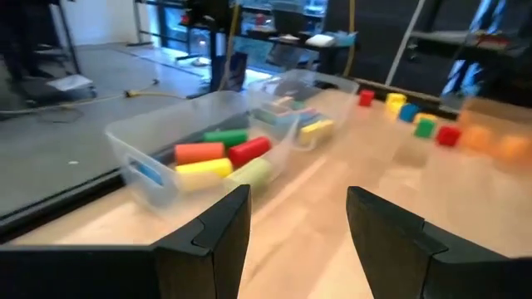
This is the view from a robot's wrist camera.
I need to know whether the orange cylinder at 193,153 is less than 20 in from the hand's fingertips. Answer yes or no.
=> Yes
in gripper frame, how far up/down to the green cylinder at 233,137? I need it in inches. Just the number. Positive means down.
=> 2.2
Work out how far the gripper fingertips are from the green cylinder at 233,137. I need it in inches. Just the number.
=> 11.1
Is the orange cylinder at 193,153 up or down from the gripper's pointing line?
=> down
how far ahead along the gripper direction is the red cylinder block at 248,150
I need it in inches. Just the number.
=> 9.5
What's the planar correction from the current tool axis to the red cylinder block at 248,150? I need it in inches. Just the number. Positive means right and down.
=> -1.5, 2.6
